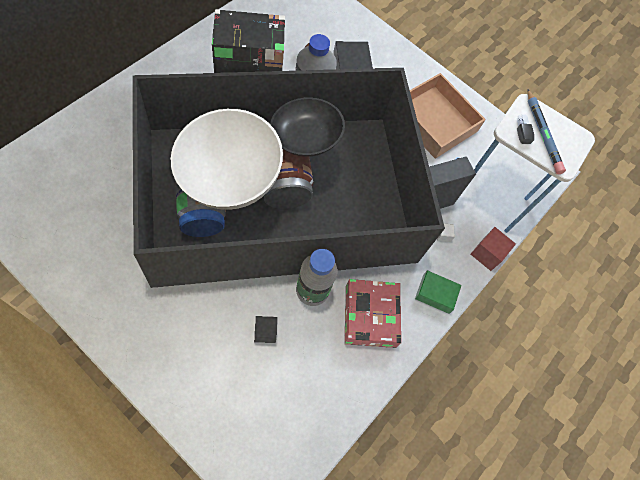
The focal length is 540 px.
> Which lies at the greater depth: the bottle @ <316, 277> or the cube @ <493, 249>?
The cube.
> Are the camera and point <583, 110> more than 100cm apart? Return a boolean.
True
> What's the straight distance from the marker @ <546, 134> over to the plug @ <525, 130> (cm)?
2.9cm.
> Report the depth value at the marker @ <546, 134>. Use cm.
68.0cm.
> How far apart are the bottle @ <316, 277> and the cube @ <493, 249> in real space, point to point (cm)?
27.7cm.
